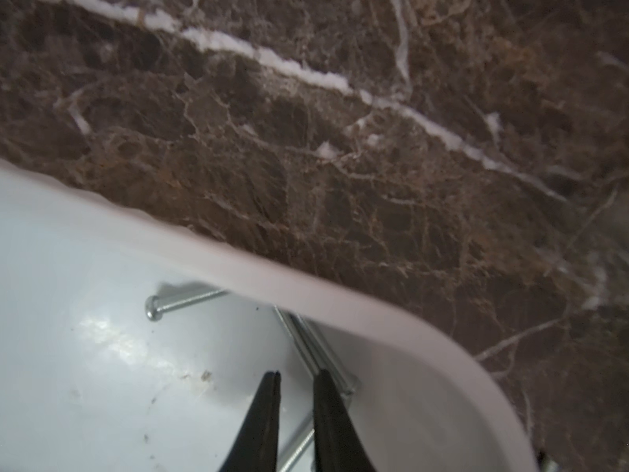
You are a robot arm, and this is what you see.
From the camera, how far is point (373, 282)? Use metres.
That's 0.115 metres.
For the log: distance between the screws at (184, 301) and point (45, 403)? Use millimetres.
approx 66 millimetres
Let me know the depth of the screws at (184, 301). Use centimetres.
10.0 centimetres or so.
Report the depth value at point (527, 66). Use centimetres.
Point (527, 66) sits about 11.8 centimetres away.
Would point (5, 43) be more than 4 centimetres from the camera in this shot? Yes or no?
Yes
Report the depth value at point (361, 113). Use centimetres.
About 10.9 centimetres.
